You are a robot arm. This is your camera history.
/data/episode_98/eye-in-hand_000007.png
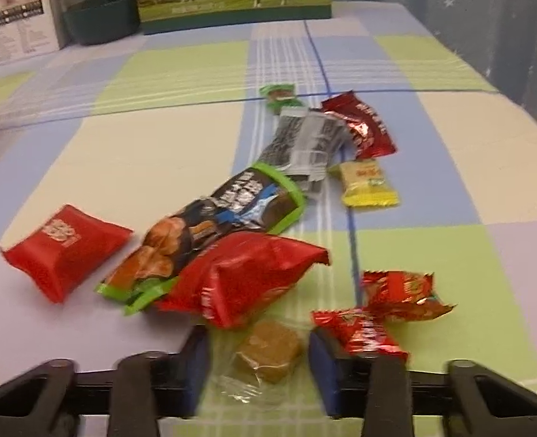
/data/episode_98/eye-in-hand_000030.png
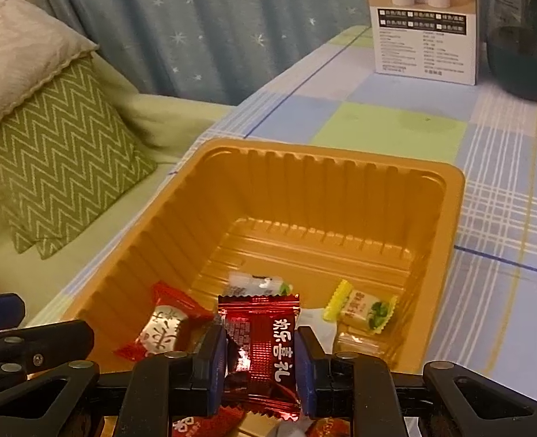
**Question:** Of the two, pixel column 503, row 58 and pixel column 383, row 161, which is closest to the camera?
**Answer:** pixel column 383, row 161

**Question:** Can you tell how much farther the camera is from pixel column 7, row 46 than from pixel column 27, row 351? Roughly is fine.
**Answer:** 67cm

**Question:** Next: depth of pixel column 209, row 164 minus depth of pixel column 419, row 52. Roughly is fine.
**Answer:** -13cm

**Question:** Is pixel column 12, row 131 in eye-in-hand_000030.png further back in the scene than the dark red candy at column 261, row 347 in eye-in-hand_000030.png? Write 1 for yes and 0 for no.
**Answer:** 1

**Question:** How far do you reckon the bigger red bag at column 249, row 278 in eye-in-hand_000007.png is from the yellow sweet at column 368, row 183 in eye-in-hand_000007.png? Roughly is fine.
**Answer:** 10cm

